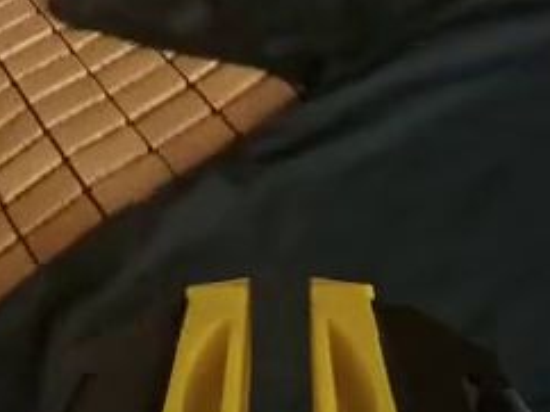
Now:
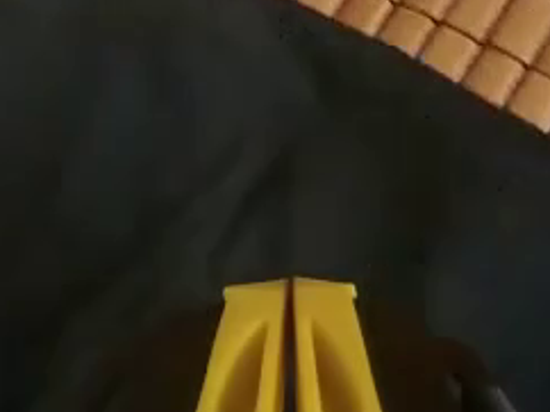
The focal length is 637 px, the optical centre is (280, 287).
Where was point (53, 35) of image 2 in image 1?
hidden
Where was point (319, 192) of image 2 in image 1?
out of view
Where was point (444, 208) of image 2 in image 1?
out of view
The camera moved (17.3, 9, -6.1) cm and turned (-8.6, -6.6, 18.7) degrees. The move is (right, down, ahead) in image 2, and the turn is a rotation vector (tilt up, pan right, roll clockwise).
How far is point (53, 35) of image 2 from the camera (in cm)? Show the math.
Same point in image 1: hidden, so can't triangulate
Depth ≈ 29.5 cm
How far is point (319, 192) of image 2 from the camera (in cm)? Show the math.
Same point in image 1: out of view, so can't triangulate
Depth ≈ 24.8 cm
